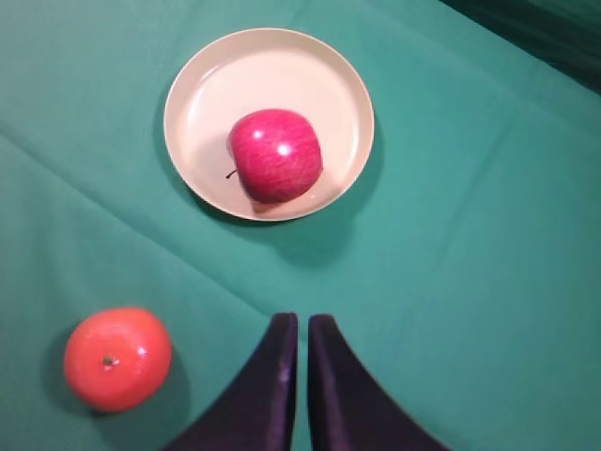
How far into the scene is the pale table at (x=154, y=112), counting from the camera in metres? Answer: Not in view
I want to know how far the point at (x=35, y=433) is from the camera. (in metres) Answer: 0.313 meters
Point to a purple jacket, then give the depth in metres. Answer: No purple jacket in this image
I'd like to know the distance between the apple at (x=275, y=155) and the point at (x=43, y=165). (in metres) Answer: 0.188 meters
